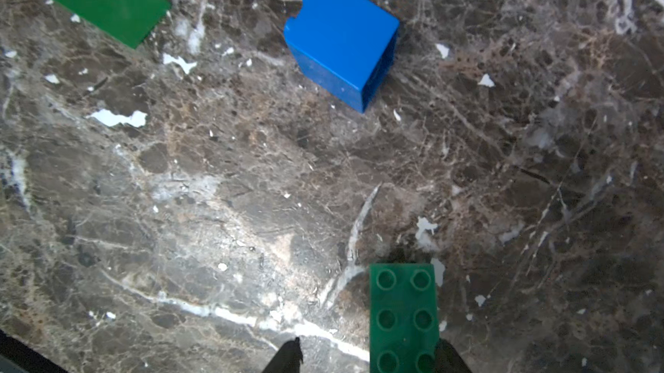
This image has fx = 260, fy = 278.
> How far away along the pointing direction is the blue brick from the gripper fingertips?
A) 13 cm B) 1 cm C) 6 cm D) 3 cm
C
> The blue brick, left of the hand or right of it?
A) left B) right
A
